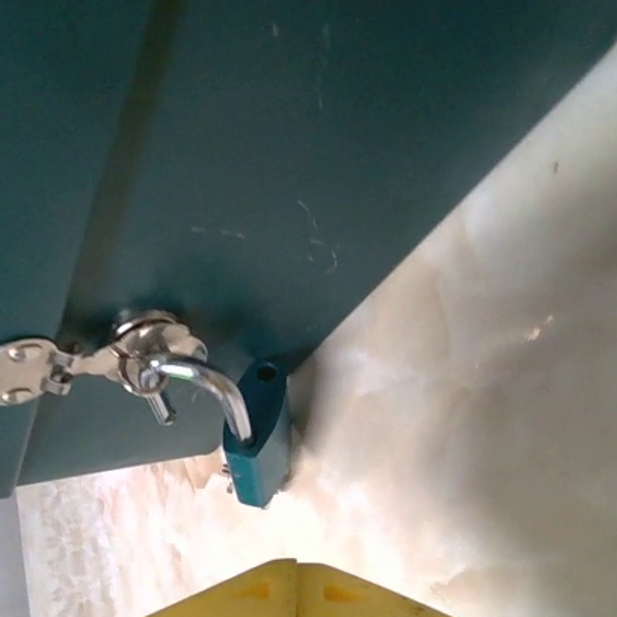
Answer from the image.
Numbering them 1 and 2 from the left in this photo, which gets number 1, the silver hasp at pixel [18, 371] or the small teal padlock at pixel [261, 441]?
the silver hasp
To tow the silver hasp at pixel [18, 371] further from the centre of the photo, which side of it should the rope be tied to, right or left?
left
